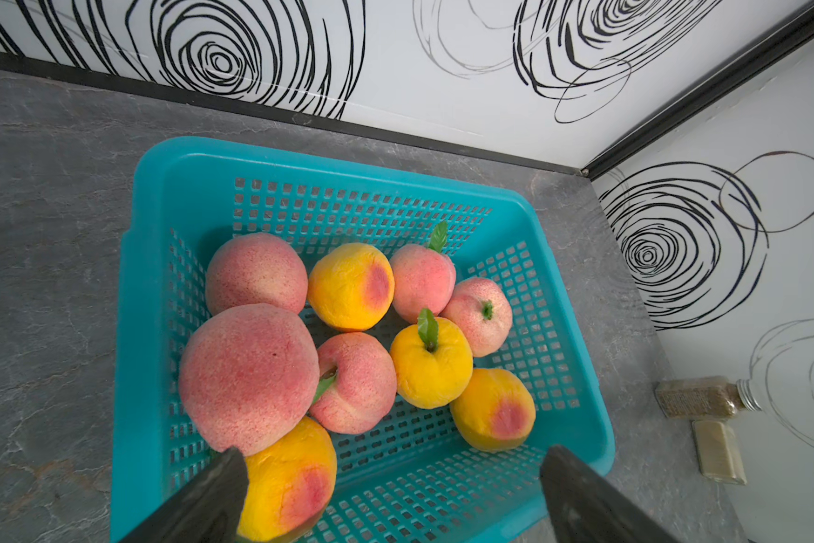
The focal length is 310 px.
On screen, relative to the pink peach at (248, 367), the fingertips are lower.
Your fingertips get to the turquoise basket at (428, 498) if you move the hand 2.7 cm to the right, 15.6 cm down and 8.1 cm forward.
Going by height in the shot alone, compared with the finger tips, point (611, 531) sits lower.
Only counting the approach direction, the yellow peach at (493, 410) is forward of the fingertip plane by 13.8 cm.
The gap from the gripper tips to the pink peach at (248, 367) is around 9.4 cm.
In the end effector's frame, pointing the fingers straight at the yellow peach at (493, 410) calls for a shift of 9.0 cm to the right and 13.3 cm down.
